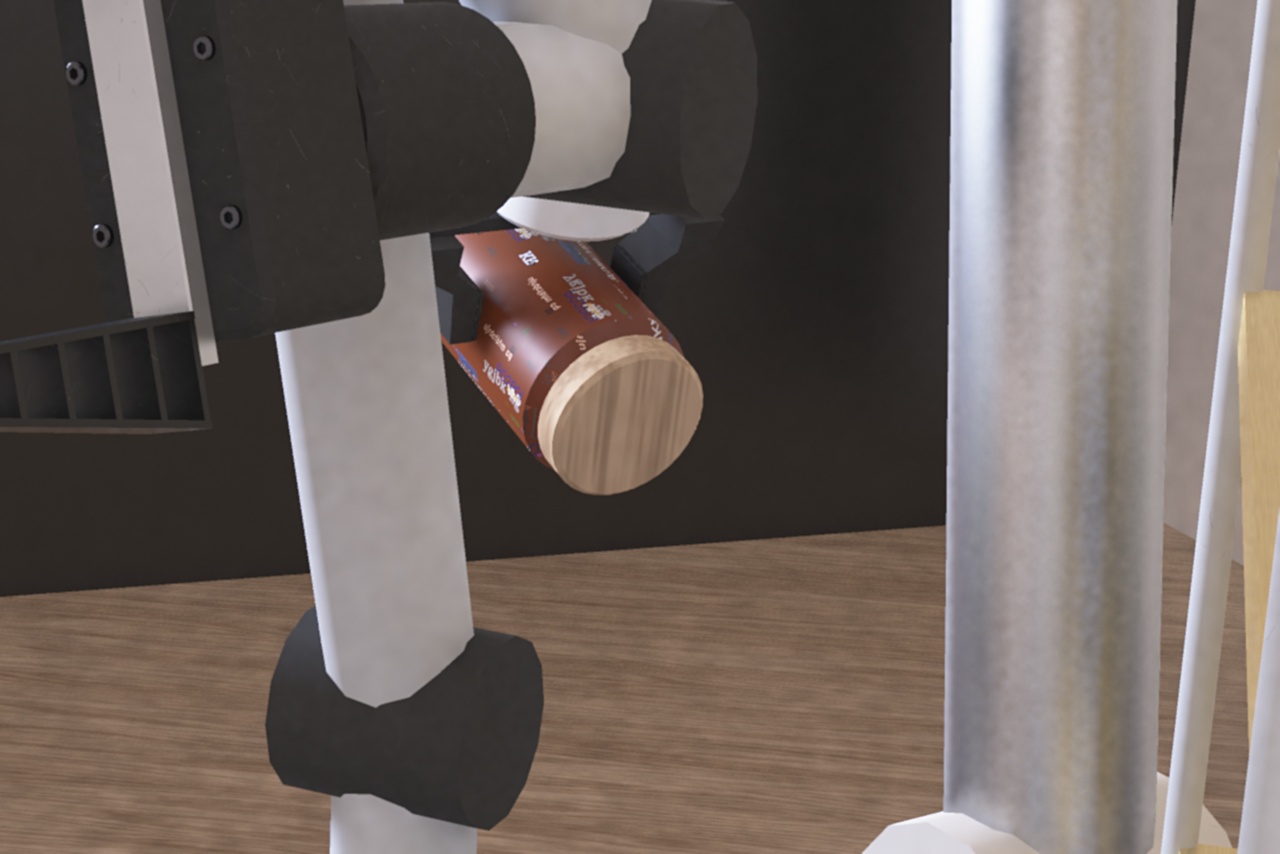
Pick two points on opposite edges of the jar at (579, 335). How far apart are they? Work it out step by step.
Actual span ~ 6.5 cm
Edge pixels: (494, 405), (632, 293)
Apparent span = sqrt((632 - 494)**2 + (405 - 293)**2) = 178 px
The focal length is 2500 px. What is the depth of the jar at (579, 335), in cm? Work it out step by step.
Depth = focal length * actual span / apparent span = 2500 * 6.5 / 178 = 91.3 cm
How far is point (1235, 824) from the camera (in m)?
3.295
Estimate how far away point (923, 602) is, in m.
4.099
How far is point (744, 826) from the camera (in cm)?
321.2
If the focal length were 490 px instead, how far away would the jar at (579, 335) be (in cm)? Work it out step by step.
Depth = focal length * actual span / apparent span = 490 * 6.5 / 178 = 17.9 cm
